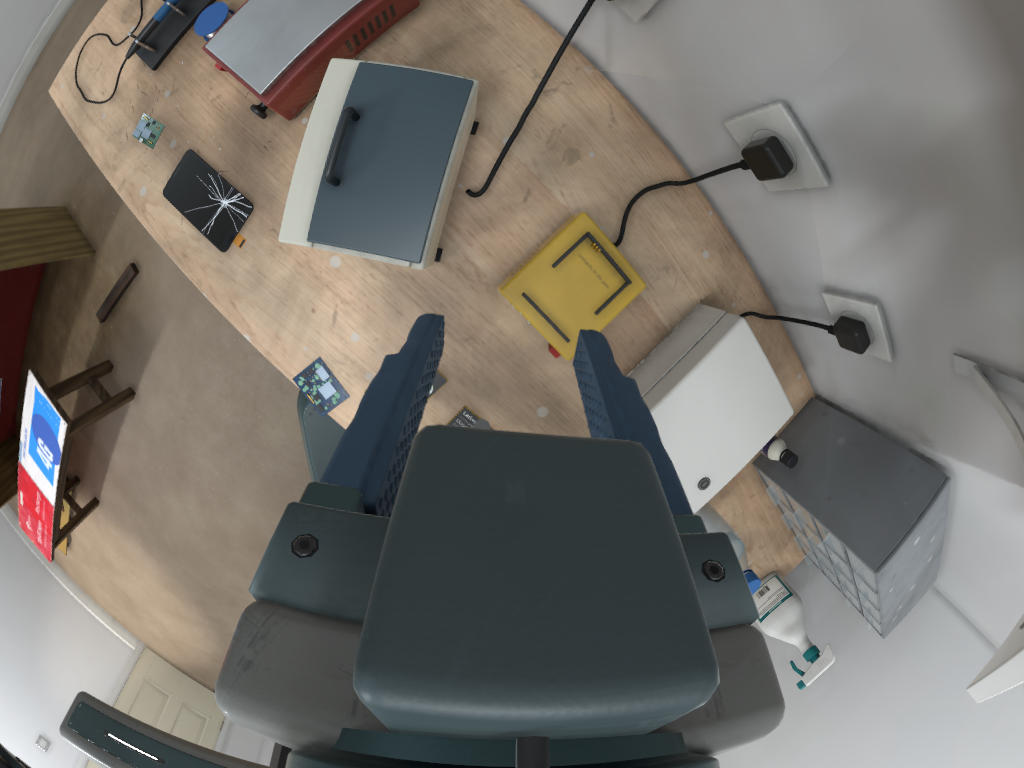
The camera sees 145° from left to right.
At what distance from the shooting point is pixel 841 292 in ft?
1.104

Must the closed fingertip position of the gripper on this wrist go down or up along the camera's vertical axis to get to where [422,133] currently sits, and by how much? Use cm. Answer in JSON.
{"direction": "up", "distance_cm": 18.9}

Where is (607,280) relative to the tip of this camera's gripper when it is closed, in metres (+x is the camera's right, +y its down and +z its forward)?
(0.103, -0.092, 0.248)

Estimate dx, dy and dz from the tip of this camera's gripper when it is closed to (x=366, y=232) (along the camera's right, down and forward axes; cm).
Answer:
(-12.1, -10.8, 13.9)

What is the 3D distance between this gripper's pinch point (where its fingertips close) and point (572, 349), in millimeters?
277

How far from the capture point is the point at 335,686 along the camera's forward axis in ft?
0.120

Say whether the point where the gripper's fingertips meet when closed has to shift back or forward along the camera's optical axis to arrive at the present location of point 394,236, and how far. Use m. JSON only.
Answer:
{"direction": "forward", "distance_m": 0.144}

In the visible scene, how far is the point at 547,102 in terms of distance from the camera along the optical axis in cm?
38.5

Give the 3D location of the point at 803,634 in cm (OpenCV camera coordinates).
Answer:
(57.4, 49.3, 54.2)

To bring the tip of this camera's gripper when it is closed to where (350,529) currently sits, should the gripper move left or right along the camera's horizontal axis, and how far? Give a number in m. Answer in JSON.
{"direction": "left", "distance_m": 0.025}

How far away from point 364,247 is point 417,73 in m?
0.161

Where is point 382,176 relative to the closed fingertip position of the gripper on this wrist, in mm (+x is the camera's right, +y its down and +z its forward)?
(-107, -153, 126)

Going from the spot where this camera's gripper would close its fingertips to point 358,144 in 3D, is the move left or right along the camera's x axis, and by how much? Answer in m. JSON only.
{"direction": "left", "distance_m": 0.128}

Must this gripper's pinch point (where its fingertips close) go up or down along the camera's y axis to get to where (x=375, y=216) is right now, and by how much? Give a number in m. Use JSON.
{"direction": "up", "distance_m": 0.121}

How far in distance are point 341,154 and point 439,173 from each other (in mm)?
88

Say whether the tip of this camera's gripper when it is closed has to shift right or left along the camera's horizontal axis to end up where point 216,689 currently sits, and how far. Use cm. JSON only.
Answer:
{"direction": "left", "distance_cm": 3.8}

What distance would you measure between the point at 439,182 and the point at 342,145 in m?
0.093

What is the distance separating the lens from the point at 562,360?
486 millimetres

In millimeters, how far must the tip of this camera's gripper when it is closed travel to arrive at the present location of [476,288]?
296

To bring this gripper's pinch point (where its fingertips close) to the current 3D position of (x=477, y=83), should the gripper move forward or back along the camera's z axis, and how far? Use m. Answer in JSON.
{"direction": "forward", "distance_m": 0.114}
